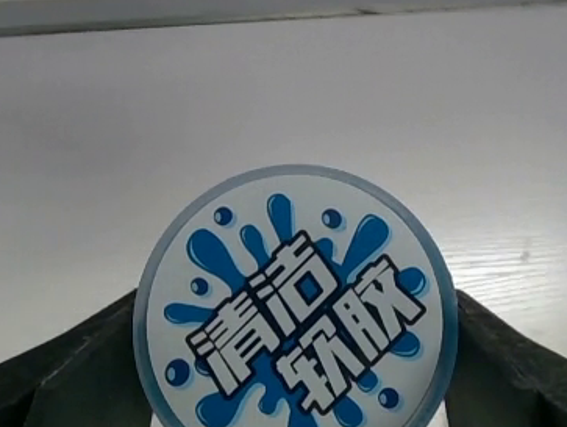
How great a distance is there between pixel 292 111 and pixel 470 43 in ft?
0.502

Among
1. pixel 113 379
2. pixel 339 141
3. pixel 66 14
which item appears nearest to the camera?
pixel 113 379

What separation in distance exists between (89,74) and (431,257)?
14.87 inches

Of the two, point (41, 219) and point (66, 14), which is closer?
point (41, 219)

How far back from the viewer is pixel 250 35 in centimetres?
46.2

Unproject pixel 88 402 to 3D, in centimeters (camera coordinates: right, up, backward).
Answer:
(-3.1, -3.1, -10.0)

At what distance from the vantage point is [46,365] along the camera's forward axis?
97 mm

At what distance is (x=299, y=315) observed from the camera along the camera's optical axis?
11.6 cm

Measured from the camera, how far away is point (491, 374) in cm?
9.4

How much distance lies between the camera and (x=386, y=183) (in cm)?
42.3

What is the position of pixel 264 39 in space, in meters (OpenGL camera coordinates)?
(-0.013, 0.129, -0.460)

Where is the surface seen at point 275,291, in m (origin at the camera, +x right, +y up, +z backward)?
(-0.001, -0.015, -0.117)

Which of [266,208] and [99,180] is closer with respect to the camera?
[266,208]

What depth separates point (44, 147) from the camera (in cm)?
42.1

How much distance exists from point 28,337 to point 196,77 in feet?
0.677

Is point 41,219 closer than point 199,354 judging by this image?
No

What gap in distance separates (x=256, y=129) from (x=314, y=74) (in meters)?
0.062

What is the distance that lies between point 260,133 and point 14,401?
14.14 inches

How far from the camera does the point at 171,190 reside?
41.5 centimetres

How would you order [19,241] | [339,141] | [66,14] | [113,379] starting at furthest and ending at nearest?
1. [66,14]
2. [339,141]
3. [19,241]
4. [113,379]

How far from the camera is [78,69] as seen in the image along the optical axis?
0.443m

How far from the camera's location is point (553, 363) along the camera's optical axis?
91 mm

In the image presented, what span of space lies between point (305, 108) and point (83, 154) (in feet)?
0.508
